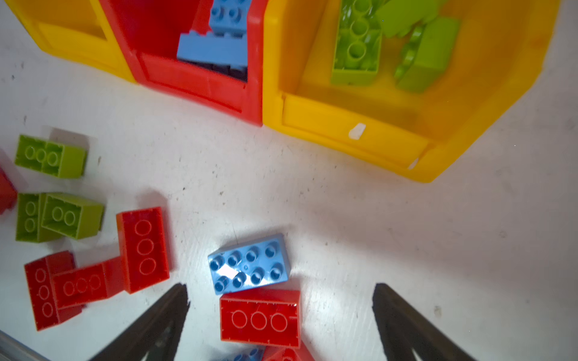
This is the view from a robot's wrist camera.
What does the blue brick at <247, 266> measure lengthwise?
6.8 cm

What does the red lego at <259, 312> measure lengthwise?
6.5 cm

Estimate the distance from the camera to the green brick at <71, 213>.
20.4 cm

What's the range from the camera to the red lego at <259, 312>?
16.1 cm

